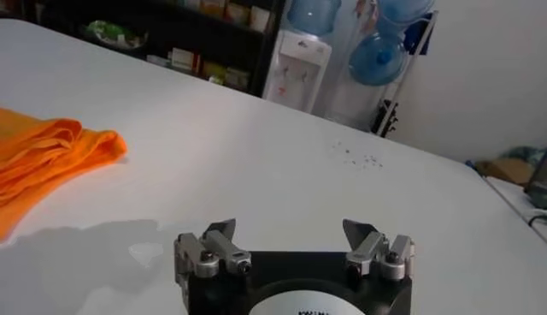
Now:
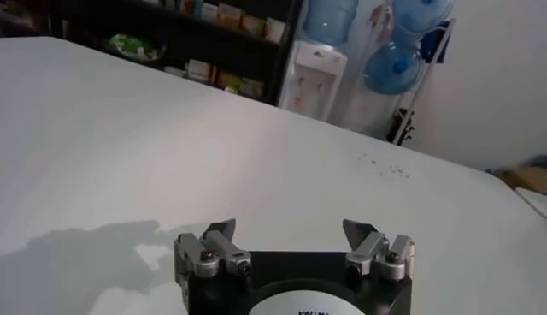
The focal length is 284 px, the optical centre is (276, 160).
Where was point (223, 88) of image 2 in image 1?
[207, 78]
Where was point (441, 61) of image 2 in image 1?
[424, 53]
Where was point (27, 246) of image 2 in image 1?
out of view
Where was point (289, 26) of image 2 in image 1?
[274, 15]
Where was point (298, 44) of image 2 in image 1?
[283, 34]
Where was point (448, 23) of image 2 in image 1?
[431, 15]
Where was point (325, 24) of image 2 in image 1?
[310, 14]
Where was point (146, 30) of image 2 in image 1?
[127, 16]
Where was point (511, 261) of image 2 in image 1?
[474, 247]
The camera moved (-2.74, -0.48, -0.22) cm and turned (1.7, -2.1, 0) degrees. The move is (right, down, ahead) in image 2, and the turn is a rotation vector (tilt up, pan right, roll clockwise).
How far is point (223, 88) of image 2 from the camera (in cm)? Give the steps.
In image 1: (207, 78)
Lens distortion: small
Without the rotation = (207, 78) rotated by (-1.7, 2.1, 0) degrees = (218, 88)
Shift in x = 218 - 223 = -5 px, too small to triangulate
Depth by eye ≈ 184.0 cm
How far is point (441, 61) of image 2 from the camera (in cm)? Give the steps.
In image 1: (424, 53)
Lens distortion: small
Without the rotation = (424, 53) rotated by (-1.7, 2.1, 0) degrees = (436, 60)
Shift in x = 436 - 441 = -5 px, too small to triangulate
Depth by eye ≈ 143.4 cm
